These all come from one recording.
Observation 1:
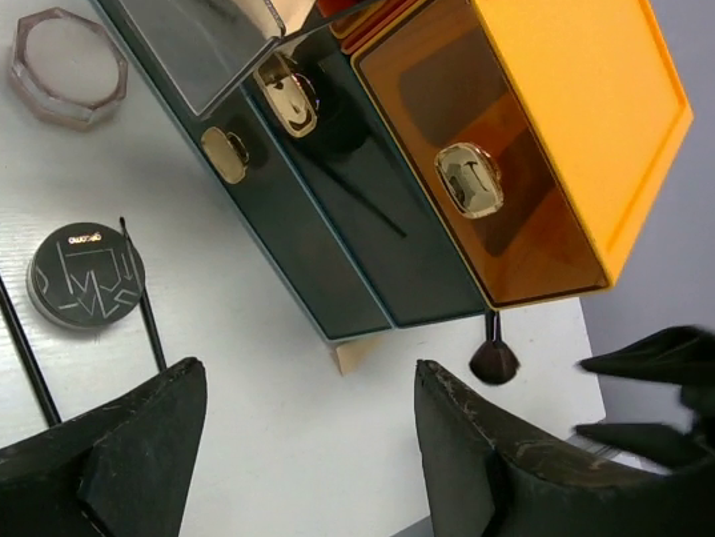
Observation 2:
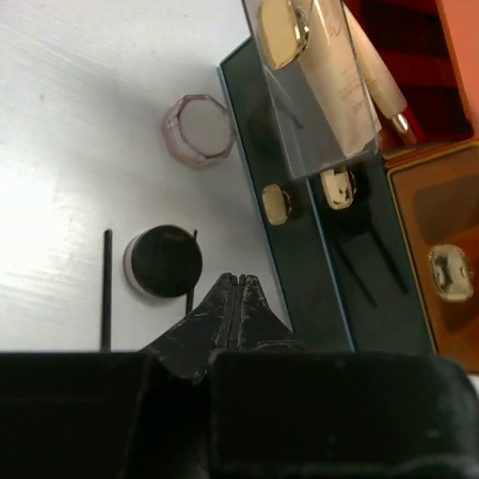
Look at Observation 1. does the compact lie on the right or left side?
Left
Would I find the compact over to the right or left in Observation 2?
Left
